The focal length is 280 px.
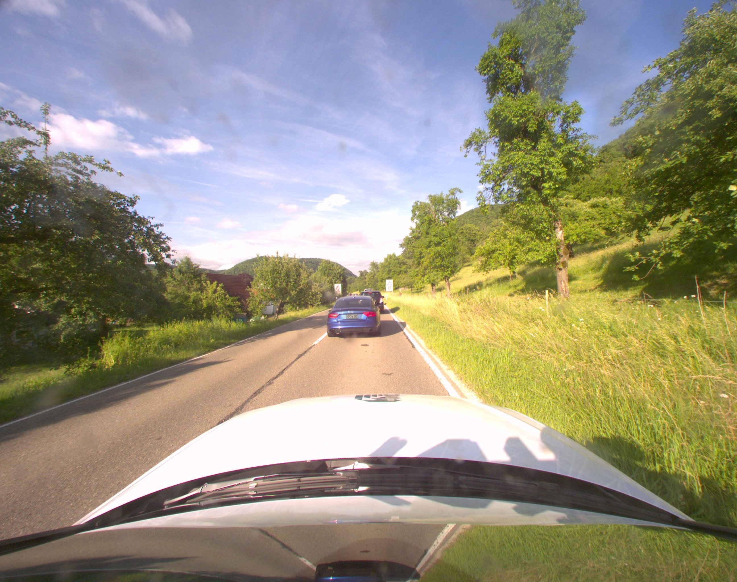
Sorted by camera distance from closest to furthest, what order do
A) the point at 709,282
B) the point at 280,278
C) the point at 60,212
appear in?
the point at 60,212 → the point at 709,282 → the point at 280,278

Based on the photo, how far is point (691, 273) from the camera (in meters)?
8.18

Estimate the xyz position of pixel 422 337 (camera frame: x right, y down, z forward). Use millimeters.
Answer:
(1556, 1515, 8721)

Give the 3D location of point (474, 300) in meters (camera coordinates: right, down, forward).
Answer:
(4.22, 0.46, 11.60)

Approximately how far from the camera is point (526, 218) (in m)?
9.11

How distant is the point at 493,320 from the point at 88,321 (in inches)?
721

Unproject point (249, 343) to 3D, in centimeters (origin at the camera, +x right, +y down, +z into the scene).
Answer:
(-411, 177, 916)

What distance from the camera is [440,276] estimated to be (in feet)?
69.4

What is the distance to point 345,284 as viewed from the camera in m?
58.9

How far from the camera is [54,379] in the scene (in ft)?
33.8

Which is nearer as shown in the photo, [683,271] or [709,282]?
[709,282]

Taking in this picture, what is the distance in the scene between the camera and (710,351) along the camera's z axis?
343 cm

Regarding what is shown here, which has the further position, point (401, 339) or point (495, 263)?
point (495, 263)

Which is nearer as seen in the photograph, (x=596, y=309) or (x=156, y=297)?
(x=596, y=309)

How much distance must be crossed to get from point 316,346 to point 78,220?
288 inches

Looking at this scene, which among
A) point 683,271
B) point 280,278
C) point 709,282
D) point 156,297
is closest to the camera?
point 709,282

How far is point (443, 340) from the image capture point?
7409 mm

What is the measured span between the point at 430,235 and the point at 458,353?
17.3m

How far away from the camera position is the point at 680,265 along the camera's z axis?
8936 mm

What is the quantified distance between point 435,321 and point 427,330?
193 cm

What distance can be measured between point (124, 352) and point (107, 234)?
4377mm

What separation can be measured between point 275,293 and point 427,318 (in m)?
18.0

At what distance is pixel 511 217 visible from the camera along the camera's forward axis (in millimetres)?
9436
